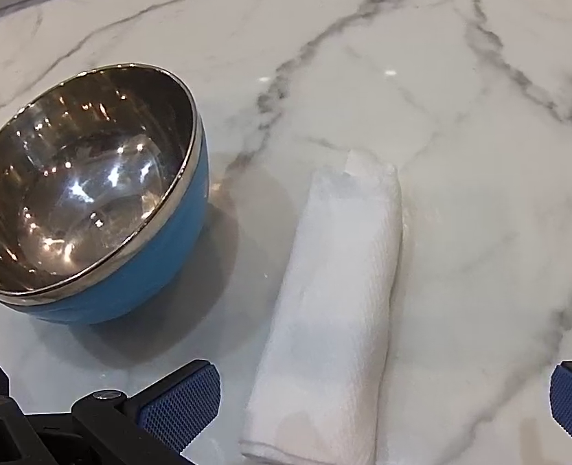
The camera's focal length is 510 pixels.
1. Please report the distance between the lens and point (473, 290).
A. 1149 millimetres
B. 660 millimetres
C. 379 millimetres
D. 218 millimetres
D
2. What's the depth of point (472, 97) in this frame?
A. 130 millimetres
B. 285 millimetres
B
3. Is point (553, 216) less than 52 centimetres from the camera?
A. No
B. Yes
B
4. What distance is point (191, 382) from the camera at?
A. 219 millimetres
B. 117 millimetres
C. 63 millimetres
B
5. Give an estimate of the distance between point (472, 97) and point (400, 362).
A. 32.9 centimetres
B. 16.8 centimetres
B
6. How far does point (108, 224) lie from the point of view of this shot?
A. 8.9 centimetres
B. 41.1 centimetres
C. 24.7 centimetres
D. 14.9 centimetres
C
